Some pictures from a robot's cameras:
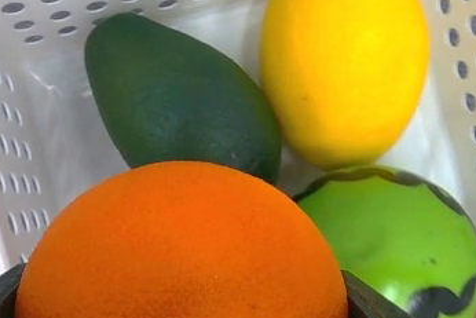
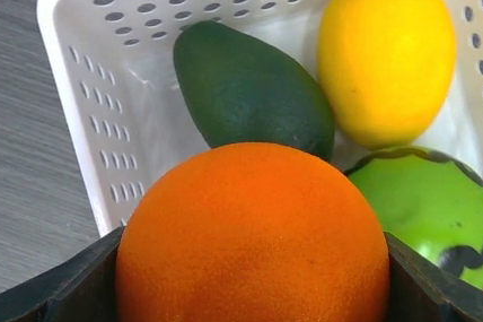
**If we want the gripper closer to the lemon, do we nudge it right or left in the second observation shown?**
Right.

